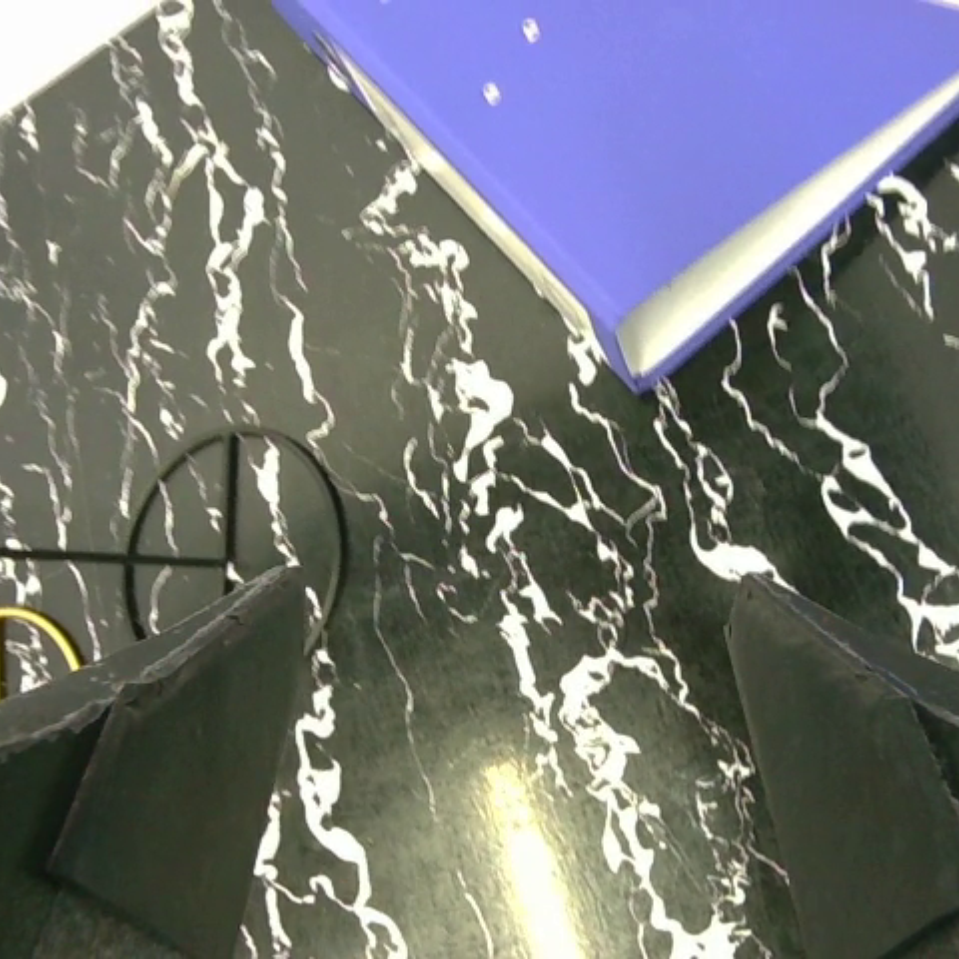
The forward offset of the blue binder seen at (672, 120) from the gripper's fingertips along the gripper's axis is 8in.
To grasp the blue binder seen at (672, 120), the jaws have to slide right.
